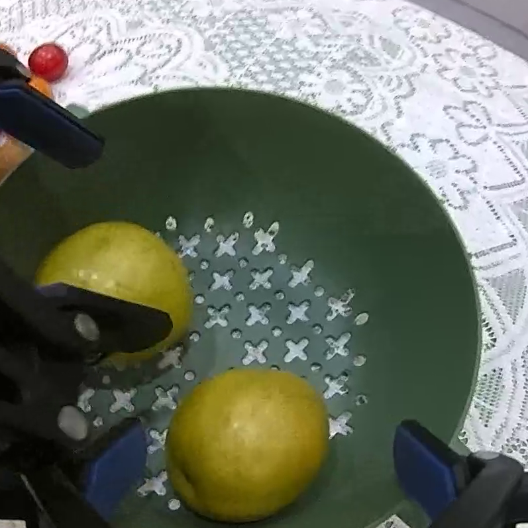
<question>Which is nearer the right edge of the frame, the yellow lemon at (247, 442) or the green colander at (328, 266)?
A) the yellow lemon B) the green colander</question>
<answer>B) the green colander</answer>
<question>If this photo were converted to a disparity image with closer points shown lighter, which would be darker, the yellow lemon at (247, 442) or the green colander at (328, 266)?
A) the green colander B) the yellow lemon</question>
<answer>A) the green colander</answer>
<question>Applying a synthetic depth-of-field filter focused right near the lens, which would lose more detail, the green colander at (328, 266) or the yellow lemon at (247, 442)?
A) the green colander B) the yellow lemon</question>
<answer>A) the green colander</answer>
